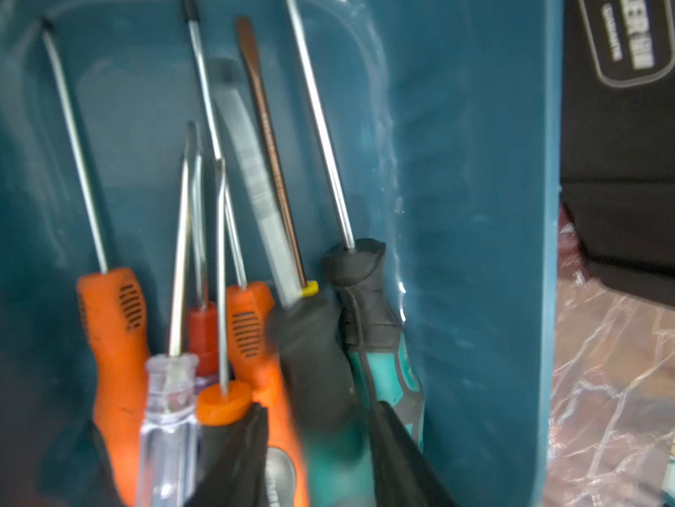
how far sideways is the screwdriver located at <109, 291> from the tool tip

6.8 centimetres to the left

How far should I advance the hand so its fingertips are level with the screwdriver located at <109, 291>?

1.4 centimetres

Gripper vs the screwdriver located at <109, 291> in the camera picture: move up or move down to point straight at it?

Up

